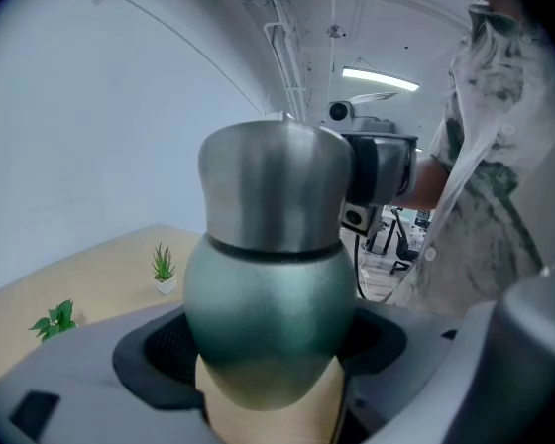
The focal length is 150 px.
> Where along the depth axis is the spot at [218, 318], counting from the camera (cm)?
8.7
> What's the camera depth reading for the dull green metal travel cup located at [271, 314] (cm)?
8.5
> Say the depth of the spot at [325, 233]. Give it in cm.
10.3
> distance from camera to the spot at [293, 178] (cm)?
10.0
